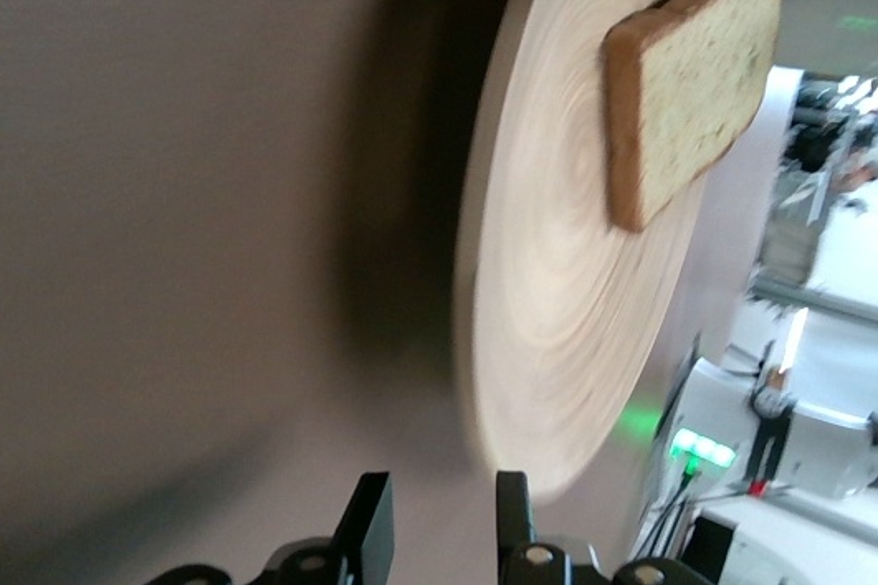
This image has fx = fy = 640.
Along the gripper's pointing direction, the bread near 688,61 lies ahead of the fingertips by 16.3 cm.
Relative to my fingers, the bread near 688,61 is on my right.
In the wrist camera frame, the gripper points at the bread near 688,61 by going up.
